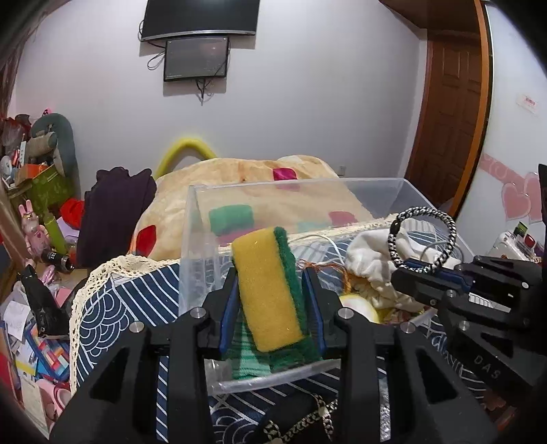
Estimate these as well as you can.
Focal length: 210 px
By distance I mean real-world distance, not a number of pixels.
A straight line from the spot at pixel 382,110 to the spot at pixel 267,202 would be 75.2 inches long.
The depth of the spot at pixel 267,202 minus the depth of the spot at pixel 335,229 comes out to -1.8 inches.
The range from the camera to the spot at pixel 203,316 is 2.9 inches.
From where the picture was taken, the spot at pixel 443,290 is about 3.6 inches away.
